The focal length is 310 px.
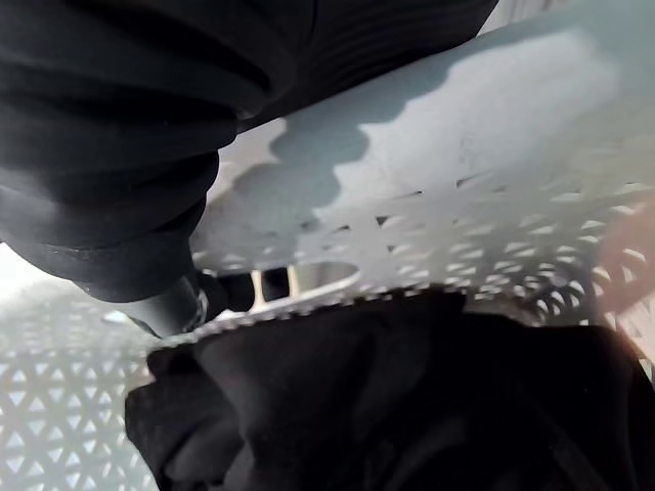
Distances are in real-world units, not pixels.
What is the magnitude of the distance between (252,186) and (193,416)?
5.73 inches

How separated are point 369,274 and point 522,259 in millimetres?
66

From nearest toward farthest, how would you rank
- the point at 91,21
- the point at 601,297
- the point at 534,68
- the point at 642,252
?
the point at 91,21 < the point at 534,68 < the point at 642,252 < the point at 601,297

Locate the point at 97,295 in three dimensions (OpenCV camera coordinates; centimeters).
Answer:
(-5.0, 0.8, 7.0)

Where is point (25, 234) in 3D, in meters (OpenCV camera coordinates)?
(-0.047, -0.004, 0.049)

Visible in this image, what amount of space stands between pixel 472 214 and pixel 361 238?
0.036 metres

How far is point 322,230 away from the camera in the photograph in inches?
3.74

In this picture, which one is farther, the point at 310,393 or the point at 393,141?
the point at 310,393

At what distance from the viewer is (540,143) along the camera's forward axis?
7.6cm

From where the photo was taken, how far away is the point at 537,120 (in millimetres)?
70

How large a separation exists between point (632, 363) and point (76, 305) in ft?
0.835

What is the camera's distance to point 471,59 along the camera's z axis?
0.198 feet

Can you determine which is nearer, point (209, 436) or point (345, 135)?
point (345, 135)

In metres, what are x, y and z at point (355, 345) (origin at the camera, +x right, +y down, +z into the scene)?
(0.017, 0.041, 0.146)

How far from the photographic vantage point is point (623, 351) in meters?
0.155

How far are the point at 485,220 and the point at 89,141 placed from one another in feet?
0.344

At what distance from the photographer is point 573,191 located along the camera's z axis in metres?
0.092

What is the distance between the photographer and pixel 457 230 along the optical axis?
0.347 ft

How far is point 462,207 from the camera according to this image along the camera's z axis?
94 millimetres

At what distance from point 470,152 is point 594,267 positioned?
0.112m

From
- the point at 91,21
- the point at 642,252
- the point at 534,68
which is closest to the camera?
the point at 91,21

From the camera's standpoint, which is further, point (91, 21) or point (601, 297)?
point (601, 297)

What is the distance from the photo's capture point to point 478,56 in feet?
0.197
